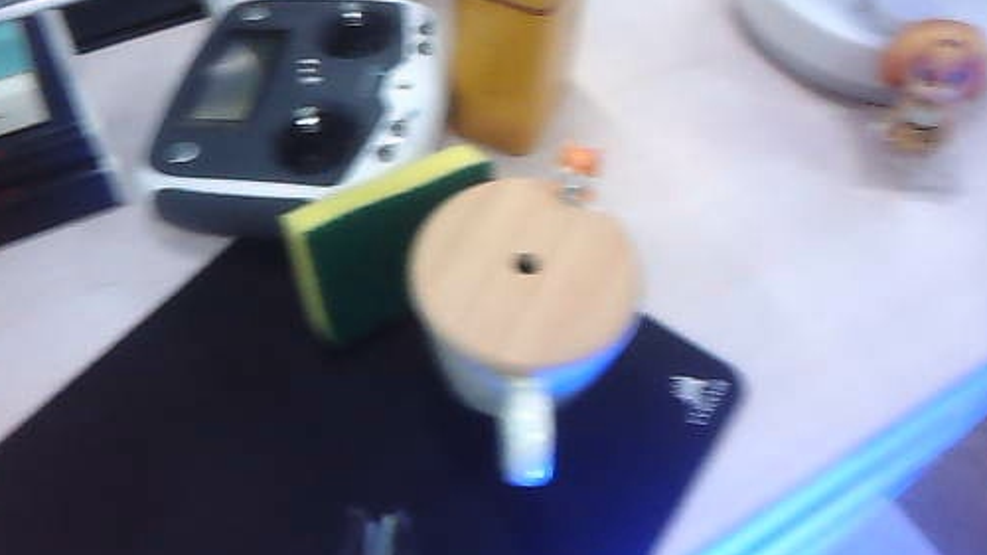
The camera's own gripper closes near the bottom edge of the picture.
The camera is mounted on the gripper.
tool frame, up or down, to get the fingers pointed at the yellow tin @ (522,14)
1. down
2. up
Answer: 1
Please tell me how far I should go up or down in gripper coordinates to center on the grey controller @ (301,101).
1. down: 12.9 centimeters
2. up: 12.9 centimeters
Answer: 1
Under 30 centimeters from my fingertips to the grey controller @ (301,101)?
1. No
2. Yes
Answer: 1
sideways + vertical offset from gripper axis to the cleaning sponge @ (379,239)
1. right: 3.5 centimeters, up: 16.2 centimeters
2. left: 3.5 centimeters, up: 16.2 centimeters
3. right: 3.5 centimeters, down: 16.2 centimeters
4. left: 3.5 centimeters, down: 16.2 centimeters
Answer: 4
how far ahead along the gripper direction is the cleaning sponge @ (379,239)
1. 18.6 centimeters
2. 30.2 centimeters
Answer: 2
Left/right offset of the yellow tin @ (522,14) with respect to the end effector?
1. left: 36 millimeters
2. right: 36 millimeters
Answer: 2
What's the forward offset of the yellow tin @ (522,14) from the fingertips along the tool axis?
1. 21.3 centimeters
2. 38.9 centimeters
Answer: 2
